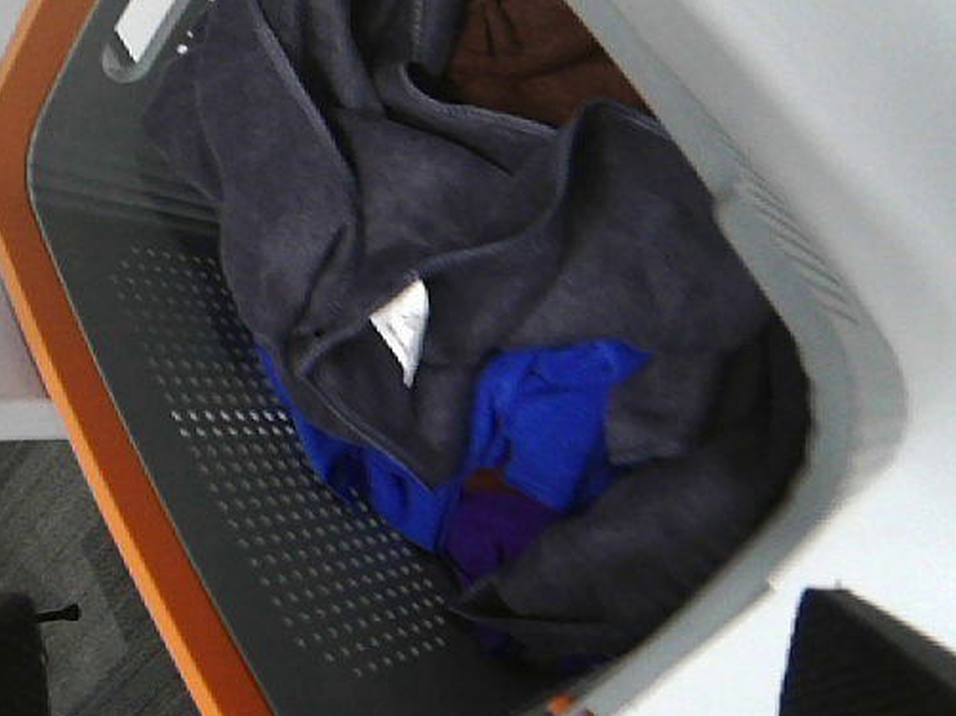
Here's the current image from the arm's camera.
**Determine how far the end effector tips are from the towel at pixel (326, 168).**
approximately 35 cm

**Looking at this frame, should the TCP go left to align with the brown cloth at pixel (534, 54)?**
no

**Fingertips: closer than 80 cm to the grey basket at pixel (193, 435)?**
yes

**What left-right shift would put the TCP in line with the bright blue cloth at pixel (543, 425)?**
right by 6 cm

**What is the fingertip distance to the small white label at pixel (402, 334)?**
approximately 26 cm

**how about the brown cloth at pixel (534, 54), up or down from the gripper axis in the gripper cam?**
up

